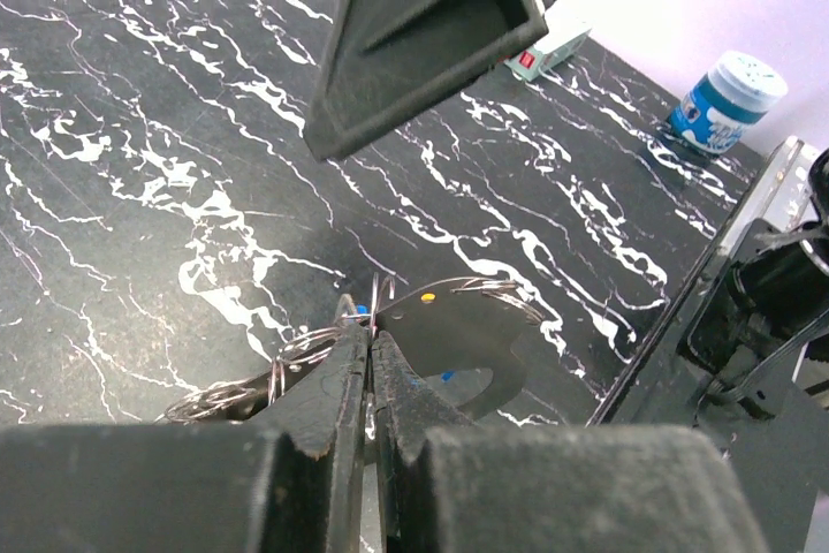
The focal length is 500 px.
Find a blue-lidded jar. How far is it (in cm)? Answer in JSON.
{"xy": [739, 89], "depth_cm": 43.8}
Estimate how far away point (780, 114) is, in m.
0.53
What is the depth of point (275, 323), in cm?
26.5
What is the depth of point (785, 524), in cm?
27.5
